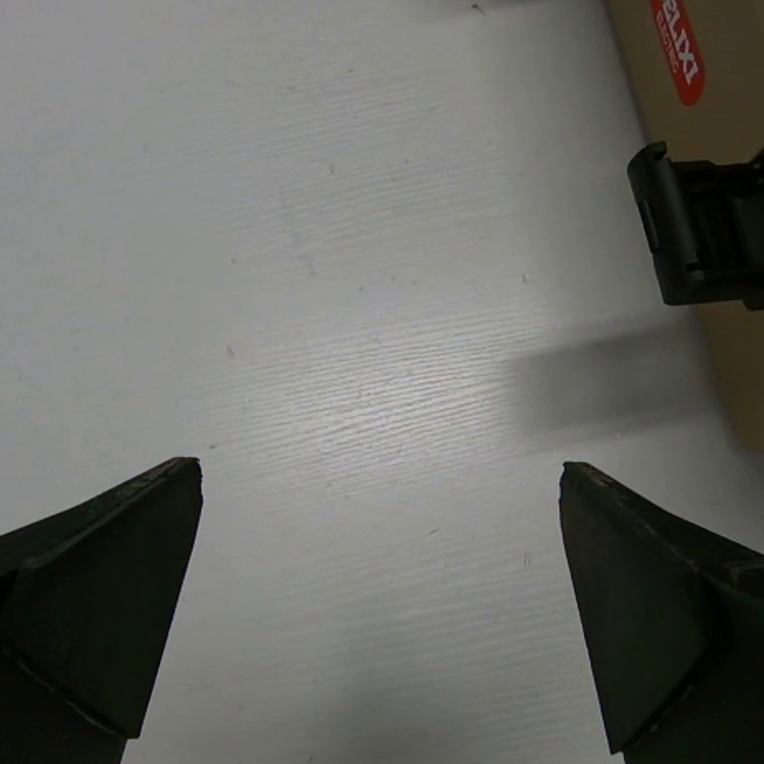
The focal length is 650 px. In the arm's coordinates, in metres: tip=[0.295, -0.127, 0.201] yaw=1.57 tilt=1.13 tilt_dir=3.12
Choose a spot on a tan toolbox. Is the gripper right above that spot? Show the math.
Tan toolbox: pixel (736, 78)
Where the gripper would land: (376, 523)
Gap right in the picture ≈ 0.145 m
Gap up in the picture ≈ 0.171 m
Picture right, in the arm's axes = (cos(yaw), sin(yaw)) = (cos(1.57), sin(1.57)) = (0.001, 1.000)
Picture up, in the arm's axes = (-sin(yaw), cos(yaw)) = (-1.000, 0.001)
Move = gap right × picture right + gap up × picture up = 0.145 × (0.001, 1.000) + 0.171 × (-1.000, 0.001) = (-0.171, 0.145) m
Goal = tip + move = (0.295, -0.127) + (-0.171, 0.145) = (0.124, 0.018) m
Distance to move = √((-0.171)² + 0.145²) = 0.224 m
Lined up (within 0.02 m)? 0.224 ≥ 0.02, so no
